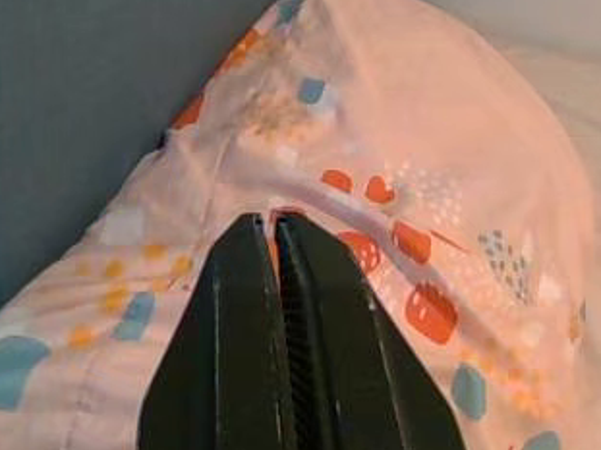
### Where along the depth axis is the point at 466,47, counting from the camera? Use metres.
about 0.718 m

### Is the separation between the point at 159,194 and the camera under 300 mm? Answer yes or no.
no

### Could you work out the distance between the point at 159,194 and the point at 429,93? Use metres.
about 0.242 m

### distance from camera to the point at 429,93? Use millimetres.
about 632 mm

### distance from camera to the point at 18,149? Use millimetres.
about 456 mm

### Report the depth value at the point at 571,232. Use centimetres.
about 63.1 cm

